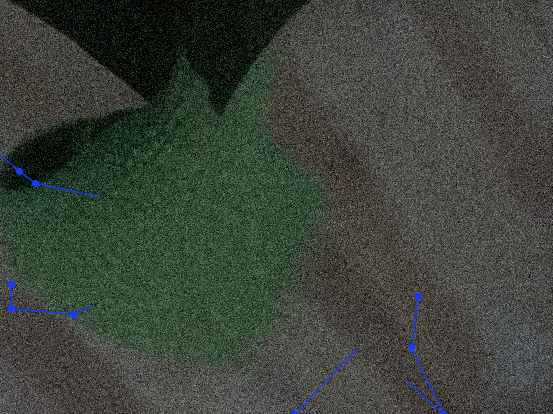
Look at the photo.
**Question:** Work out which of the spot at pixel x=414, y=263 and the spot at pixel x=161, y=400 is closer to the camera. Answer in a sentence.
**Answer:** From the camera's viewpoint, the closer of the spot at pixel x=414, y=263 and the spot at pixel x=161, y=400 is the spot at pixel x=161, y=400.

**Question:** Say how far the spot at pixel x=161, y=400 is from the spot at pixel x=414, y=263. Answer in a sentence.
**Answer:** A string stretched from the spot at pixel x=161, y=400 to the spot at pixel x=414, y=263 would measure 15.3 cm.

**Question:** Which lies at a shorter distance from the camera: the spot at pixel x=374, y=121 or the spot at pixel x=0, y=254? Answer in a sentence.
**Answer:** Weighing the spot at pixel x=374, y=121 against the spot at pixel x=0, y=254 for camera distance, the nearer is the spot at pixel x=0, y=254.

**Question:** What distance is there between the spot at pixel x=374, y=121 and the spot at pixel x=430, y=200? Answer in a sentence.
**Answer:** The vector from the spot at pixel x=374, y=121 to the spot at pixel x=430, y=200 has a length of 5.9 cm.

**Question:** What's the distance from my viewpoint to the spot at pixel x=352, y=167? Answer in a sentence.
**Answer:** The spot at pixel x=352, y=167 lies at roughly 27.3 cm from the camera.

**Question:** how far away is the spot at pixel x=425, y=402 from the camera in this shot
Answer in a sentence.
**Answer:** Looking through the camera, the spot at pixel x=425, y=402 is about 30.3 cm away.

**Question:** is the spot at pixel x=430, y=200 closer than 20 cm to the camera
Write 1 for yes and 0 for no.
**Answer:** 0

